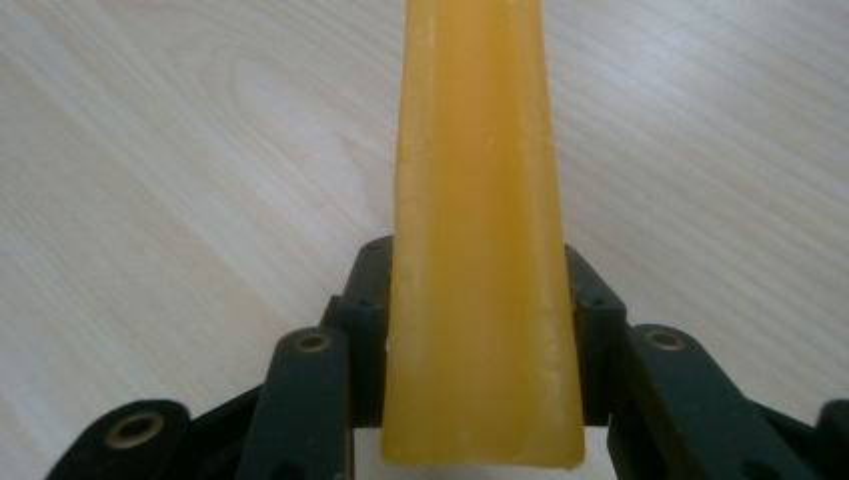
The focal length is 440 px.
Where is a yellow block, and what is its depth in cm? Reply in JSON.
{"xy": [481, 371], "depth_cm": 6.8}
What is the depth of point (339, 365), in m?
0.064
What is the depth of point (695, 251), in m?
0.163
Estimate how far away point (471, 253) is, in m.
0.074
